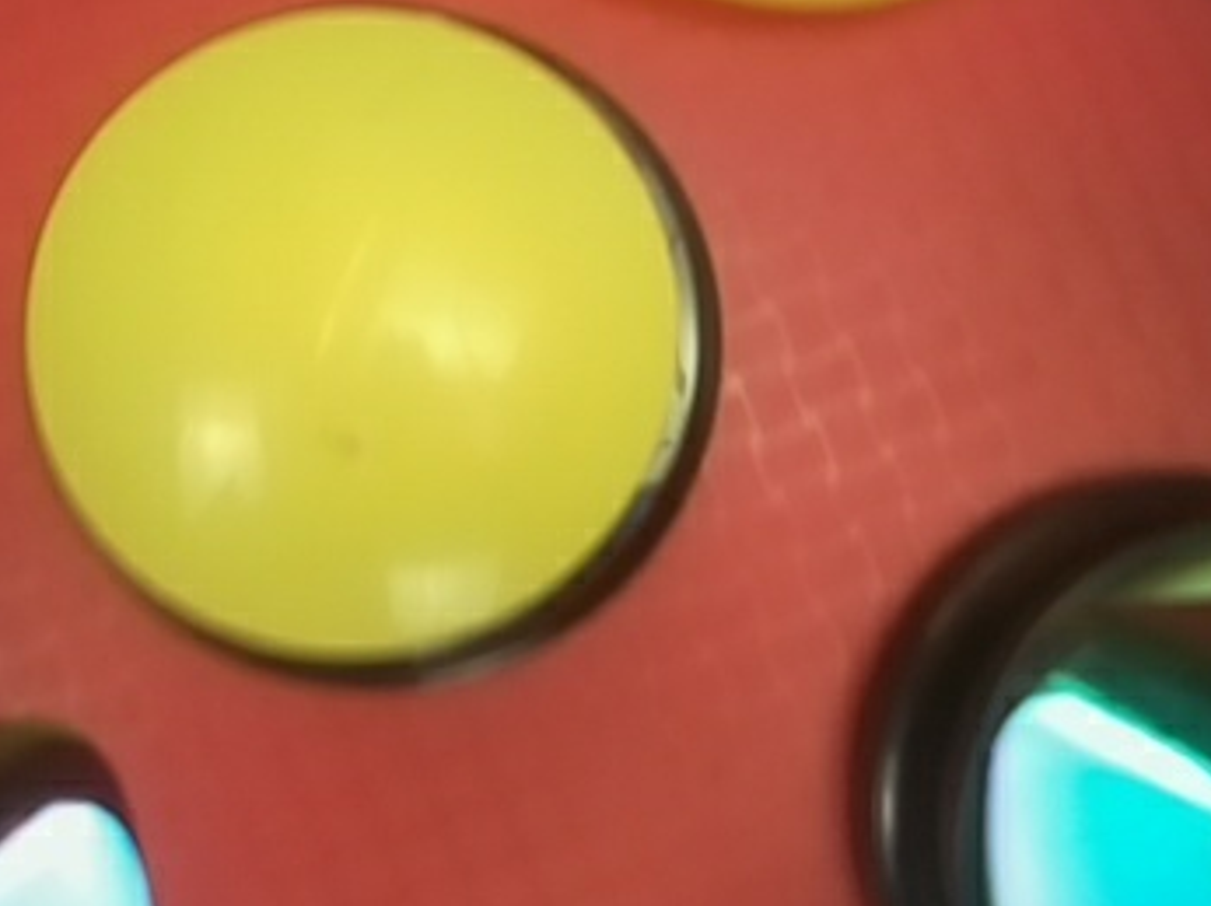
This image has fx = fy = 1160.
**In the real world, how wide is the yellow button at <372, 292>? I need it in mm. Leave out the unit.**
73

